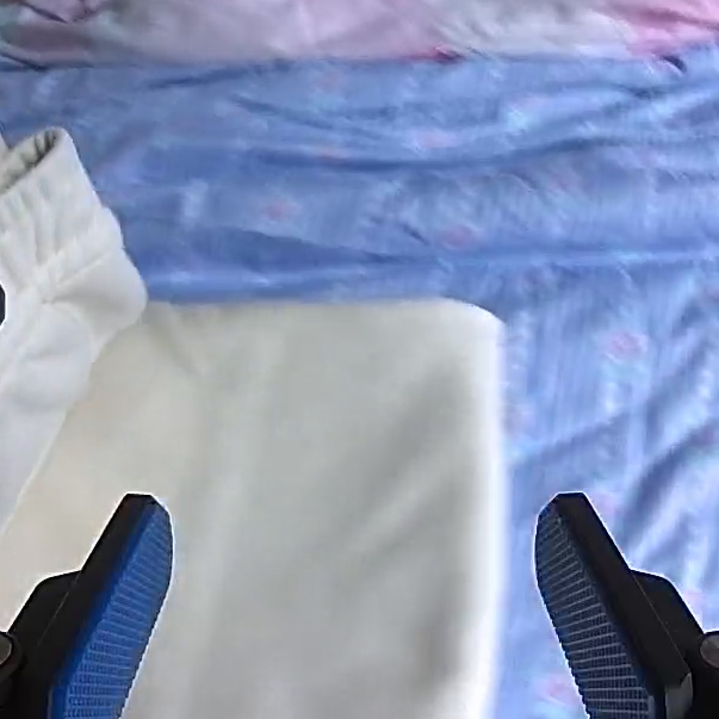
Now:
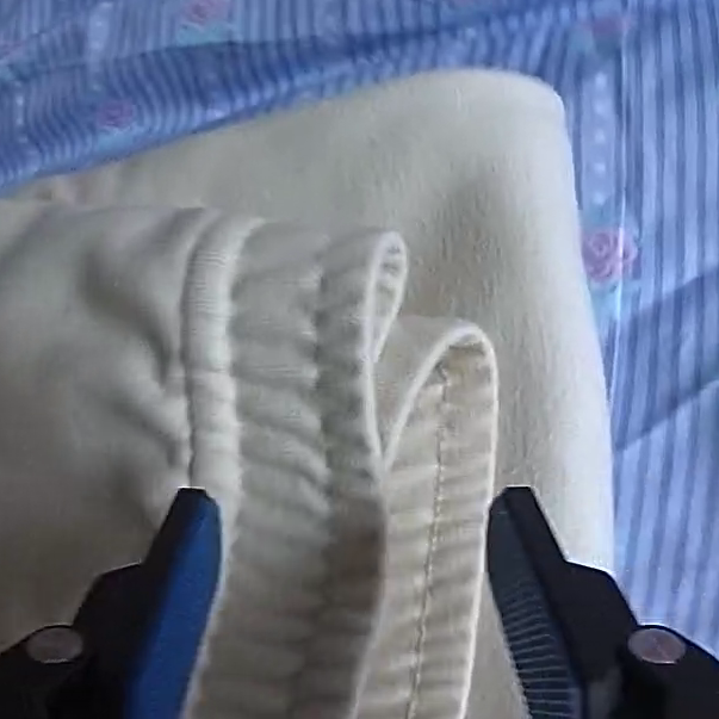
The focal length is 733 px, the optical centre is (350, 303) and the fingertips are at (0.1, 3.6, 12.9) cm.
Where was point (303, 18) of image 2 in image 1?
[343, 234]
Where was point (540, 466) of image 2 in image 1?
[460, 543]
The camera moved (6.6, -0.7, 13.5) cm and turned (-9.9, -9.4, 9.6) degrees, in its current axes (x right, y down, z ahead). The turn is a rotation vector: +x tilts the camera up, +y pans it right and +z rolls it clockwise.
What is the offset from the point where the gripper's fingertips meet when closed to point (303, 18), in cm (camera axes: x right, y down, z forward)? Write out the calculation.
In image 1: (343, 234)
Lens distortion: significant, but it mostly cancels in the depth
Corrected for the turn = (343, 234) rotated by (9.9, 9.4, -9.6) degrees = (443, 94)
Shift in x = 443 - 303 = 140 px
Pixels from centre = 443 - 350 = 93 px
Depth = (focal length × move right - pixels from centre × move ahead) / shift = (733 × 6.6 - 93 × 13.5) / 140 = (4837.8 - 1255.5) / 140 = 3582.3 / 140 = 25.6 cm
Right of the camera ≈ -1.7 cm
Down from the camera ≈ -10.5 cm
Offset = (right, down, depth) - fingertips = (-1.7, -10.5, 25.6) - (0.1, 3.6, 12.9) = (-1.8, -14.1, 12.7) cm
Between the fingers? no
